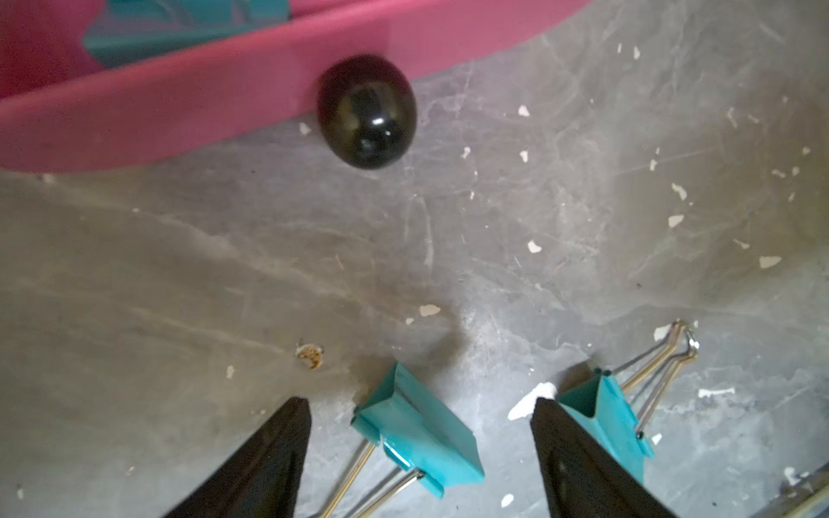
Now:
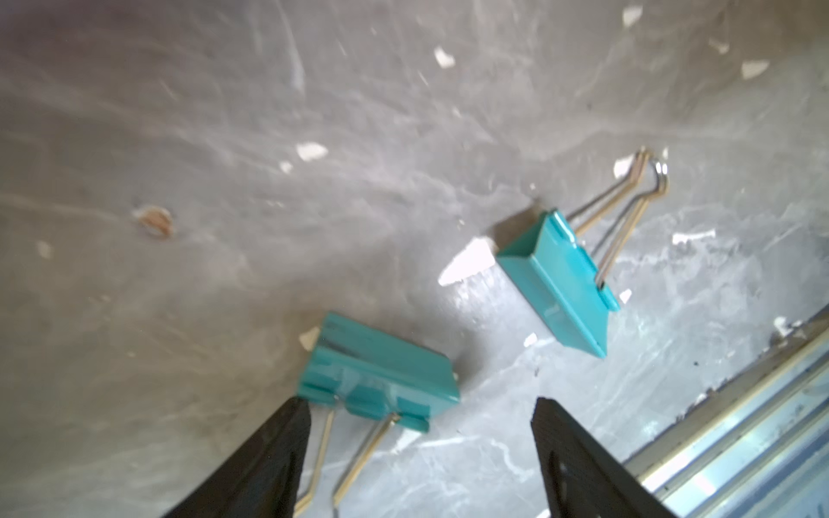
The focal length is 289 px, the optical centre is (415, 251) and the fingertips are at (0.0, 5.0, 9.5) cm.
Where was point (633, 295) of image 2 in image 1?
[663, 439]
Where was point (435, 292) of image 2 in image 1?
[504, 424]
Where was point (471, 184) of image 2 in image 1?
[542, 340]
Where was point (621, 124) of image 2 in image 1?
[662, 300]
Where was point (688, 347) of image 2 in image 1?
[708, 488]
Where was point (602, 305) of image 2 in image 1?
[639, 451]
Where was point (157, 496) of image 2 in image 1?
out of view
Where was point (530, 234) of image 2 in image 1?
[587, 391]
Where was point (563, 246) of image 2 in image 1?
[612, 401]
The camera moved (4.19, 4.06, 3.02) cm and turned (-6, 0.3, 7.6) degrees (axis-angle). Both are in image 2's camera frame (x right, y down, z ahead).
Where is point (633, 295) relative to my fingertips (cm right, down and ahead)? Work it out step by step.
Match in image 1: (663, 439)
Lens distortion: small, but non-square pixels can throw off triangulation
Estimated depth ~ 13.3 cm
Right of the camera = (x - centre x) * depth / focal length = (633 - 415) * 13.3 / 289 = 10.0 cm
Down from the camera = (y - centre y) * depth / focal length = (295 - 251) * 13.3 / 289 = 2.0 cm
From the fingertips = (right, down, depth) - fingertips = (10.0, 2.0, 13.3) - (0.0, 5.0, 9.5) = (10.0, -3.0, 3.8) cm
Is that point where the fingertips would close? no
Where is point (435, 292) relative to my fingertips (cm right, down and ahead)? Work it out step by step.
Match in image 1: (504, 424)
Lens distortion: small
Without the rotation = (504, 424) rotated by (6, -0.3, -7.6) degrees = (517, 373)
Disparity in x = 517 - 435 = 82 px
Pixels from centre = 517 - 415 = 102 px
Depth = (focal length * move right - pixels from centre * move ahead) / disparity = (289 * 4.19 - 102 * 3.02) / 82 = (1210.91 - 308.04) / 82 = 902.87 / 82 = 11.0 cm
Right of the camera = (x - centre x) * depth / focal length = (435 - 415) * 11.0 / 289 = 0.8 cm
Down from the camera = (y - centre y) * depth / focal length = (292 - 251) * 11.0 / 289 = 1.6 cm
From the fingertips = (right, down, depth) - fingertips = (0.8, 1.6, 11.0) - (0.0, 5.0, 9.5) = (0.8, -3.4, 1.5) cm
Is that point where the fingertips would close? no
